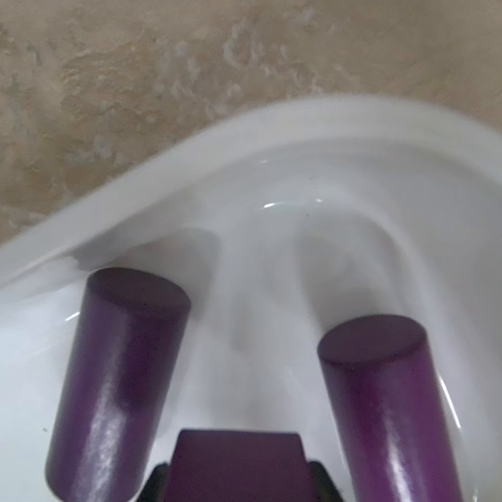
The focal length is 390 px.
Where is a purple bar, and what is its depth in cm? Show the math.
Position in the image: (375, 354)
Edges: (346, 458), (447, 433)
Size in pixels = sqrt((447 - 346)^2 + (458 - 433)^2) = 104 px
Actual size ≈ 2.7 cm
Depth = focal length * actual size / size in pixels = 390 * 2.7 / 104 = 10.1 cm
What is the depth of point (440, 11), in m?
0.11
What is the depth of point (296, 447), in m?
0.09
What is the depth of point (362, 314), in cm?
12.4
